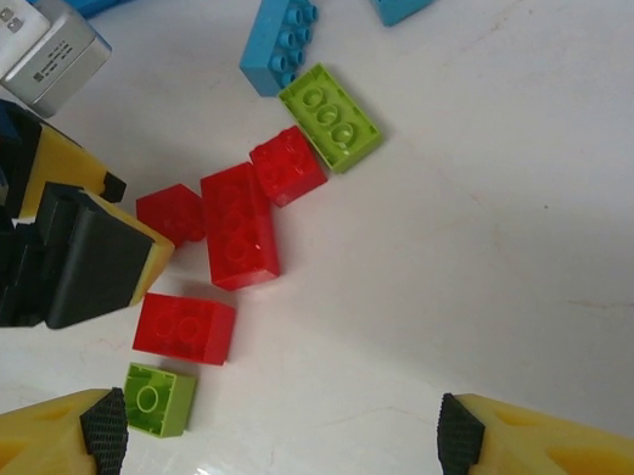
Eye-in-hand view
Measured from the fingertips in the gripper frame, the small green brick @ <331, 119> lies 3 cm to the right, 2 cm up and 20 cm forward.
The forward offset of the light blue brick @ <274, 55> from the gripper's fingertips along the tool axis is 22 cm.
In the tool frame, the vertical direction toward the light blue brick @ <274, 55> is up.
